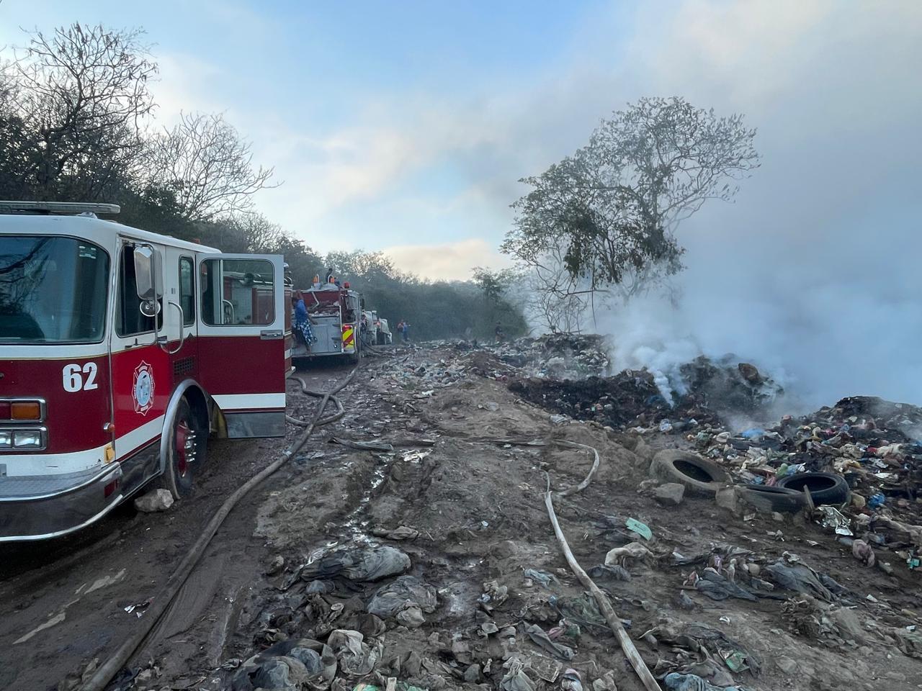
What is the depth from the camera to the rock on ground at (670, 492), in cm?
593.8
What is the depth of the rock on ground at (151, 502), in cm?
500.8
